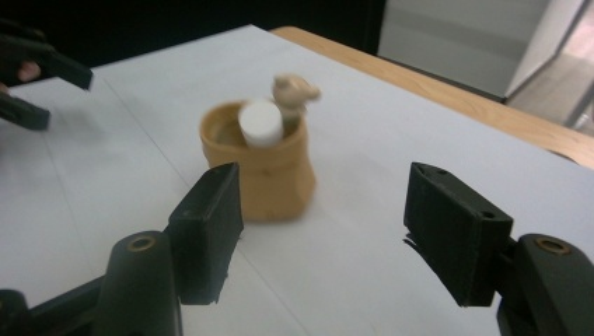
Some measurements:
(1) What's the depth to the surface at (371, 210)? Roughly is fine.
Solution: Around 25 cm.
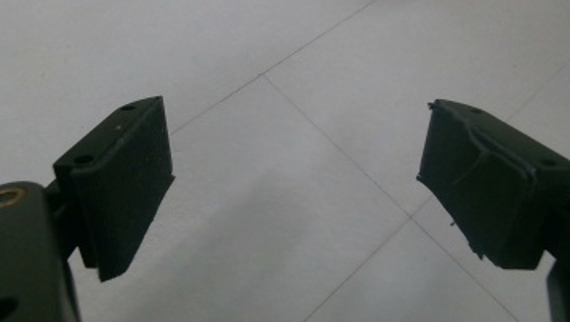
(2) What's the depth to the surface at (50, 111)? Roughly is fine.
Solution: Around 15 cm.
